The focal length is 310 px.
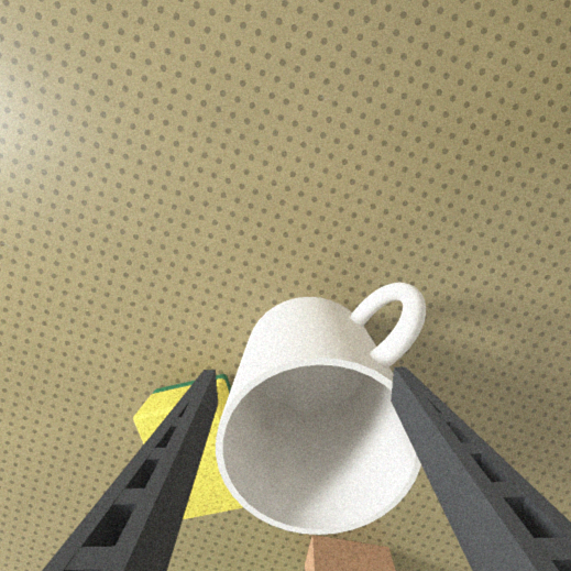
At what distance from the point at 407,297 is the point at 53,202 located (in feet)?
0.728

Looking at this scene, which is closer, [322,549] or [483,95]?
[483,95]

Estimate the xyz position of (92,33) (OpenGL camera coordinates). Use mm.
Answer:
(-109, 143, -179)

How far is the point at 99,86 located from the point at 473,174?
0.231 metres

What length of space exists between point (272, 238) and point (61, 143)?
0.141 meters

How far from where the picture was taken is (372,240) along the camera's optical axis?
0.661ft

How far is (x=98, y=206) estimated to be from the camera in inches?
7.92

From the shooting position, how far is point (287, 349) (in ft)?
0.443

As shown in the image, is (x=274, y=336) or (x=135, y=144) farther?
(x=135, y=144)

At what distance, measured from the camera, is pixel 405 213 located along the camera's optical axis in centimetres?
19.7

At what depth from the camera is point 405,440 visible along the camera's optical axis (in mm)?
143

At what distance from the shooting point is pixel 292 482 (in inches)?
6.47

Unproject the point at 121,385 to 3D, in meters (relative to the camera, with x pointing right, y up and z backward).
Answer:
(-0.121, -0.074, -0.230)

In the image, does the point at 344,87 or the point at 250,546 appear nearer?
the point at 344,87

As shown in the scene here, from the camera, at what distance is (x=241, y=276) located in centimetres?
20.9

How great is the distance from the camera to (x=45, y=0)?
17.6 cm

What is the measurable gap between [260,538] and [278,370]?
227 mm
